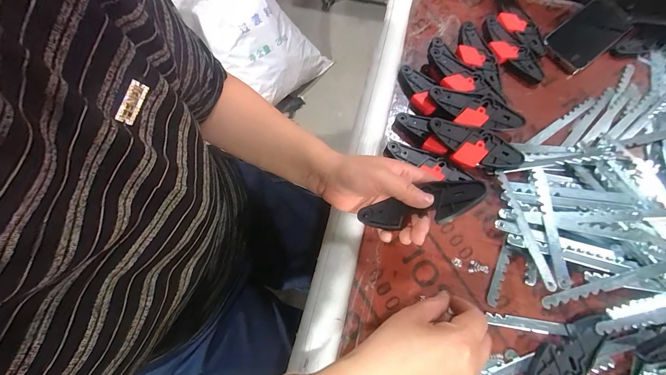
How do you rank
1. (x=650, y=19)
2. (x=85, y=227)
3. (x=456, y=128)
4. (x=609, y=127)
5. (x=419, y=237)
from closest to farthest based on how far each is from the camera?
(x=85, y=227) < (x=419, y=237) < (x=456, y=128) < (x=609, y=127) < (x=650, y=19)

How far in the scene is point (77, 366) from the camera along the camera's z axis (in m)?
0.177

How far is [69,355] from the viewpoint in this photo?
0.175 meters

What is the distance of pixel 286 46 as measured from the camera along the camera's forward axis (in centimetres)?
106.4

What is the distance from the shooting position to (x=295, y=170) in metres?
0.327

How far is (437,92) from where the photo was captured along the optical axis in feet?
1.263

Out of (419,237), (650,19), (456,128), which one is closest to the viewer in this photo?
(419,237)

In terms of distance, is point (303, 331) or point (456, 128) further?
point (456, 128)

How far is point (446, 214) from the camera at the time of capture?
279mm

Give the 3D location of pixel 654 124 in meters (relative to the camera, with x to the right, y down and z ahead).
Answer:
(0.449, -0.088, 0.411)

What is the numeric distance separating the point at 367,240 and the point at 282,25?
950mm

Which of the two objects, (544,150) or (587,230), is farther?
(544,150)

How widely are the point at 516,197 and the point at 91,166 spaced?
1.393 feet

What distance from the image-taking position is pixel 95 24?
165mm

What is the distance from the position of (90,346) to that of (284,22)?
1.105 meters

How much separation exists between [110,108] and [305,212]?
0.349 meters

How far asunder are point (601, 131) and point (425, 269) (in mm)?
315

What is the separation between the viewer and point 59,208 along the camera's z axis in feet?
0.588

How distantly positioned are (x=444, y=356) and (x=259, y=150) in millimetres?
265

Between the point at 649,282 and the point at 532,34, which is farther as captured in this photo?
the point at 532,34

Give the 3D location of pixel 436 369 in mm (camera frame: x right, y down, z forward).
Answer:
(79, 138, 225)

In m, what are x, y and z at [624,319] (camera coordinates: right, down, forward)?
(0.316, 0.142, 0.319)

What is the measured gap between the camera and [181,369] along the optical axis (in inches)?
15.96
